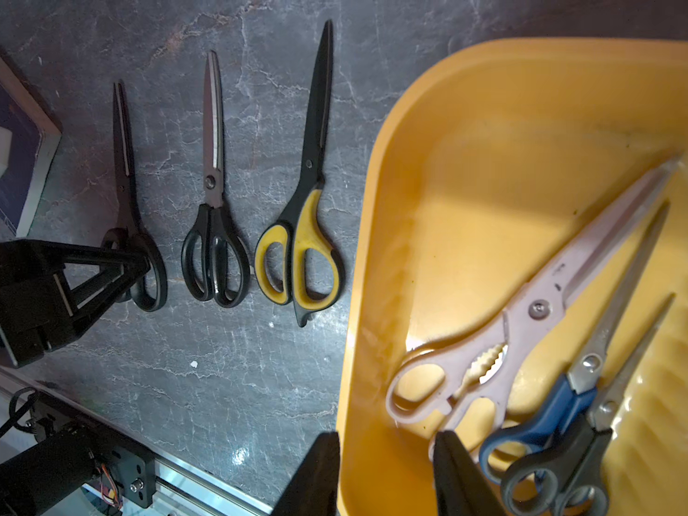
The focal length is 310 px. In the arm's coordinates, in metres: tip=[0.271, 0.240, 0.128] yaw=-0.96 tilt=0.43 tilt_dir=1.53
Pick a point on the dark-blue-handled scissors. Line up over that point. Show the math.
Dark-blue-handled scissors: at (571, 395)
Going straight down, the gripper lands at: (445, 322)
Offset right in the image ≈ 0.074 m
Offset up in the image ≈ -0.031 m
Image right, in the arm's axes = (cos(yaw), sin(yaw)) = (cos(-0.96), sin(-0.96)) = (0.574, -0.819)
Image up, in the arm's axes = (-sin(yaw), cos(yaw)) = (0.819, 0.574)
Move = offset right × image right + offset up × image up = 0.074 × (0.574, -0.819) + (-0.031) × (0.819, 0.574) = (0.017, -0.078) m
Goal = tip + move = (0.271, 0.240) + (0.017, -0.078) = (0.288, 0.162) m
Length of the move = √(0.017² + (-0.078)²) = 0.080 m
Lined up to begin with (within 0.02 m)? 0.080 ≥ 0.02, so no
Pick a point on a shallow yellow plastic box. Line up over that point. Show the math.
Shallow yellow plastic box: at (515, 138)
Going straight down, the gripper lands at: (445, 322)
Offset right in the image ≈ 0.033 m
Offset up in the image ≈ 0.103 m
Image right, in the arm's axes = (cos(yaw), sin(yaw)) = (cos(-0.96), sin(-0.96)) = (0.574, -0.819)
Image up, in the arm's axes = (-sin(yaw), cos(yaw)) = (0.819, 0.574)
Move = offset right × image right + offset up × image up = 0.033 × (0.574, -0.819) + 0.103 × (0.819, 0.574) = (0.103, 0.032) m
Goal = tip + move = (0.271, 0.240) + (0.103, 0.032) = (0.374, 0.272) m
Length of the move = √(0.103² + 0.032²) = 0.108 m
Lined up to begin with (within 0.02 m)? 0.108 ≥ 0.02, so no
